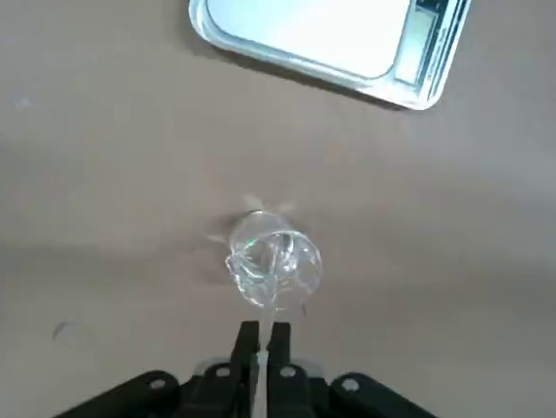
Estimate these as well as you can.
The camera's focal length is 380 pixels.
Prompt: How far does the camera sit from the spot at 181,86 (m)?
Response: 0.282 meters

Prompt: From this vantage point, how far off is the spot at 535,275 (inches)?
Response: 15.4 inches

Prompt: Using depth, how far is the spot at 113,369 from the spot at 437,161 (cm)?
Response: 33.6 centimeters

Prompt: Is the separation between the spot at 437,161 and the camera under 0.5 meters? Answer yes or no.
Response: Yes

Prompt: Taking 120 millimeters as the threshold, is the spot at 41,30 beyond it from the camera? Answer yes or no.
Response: Yes

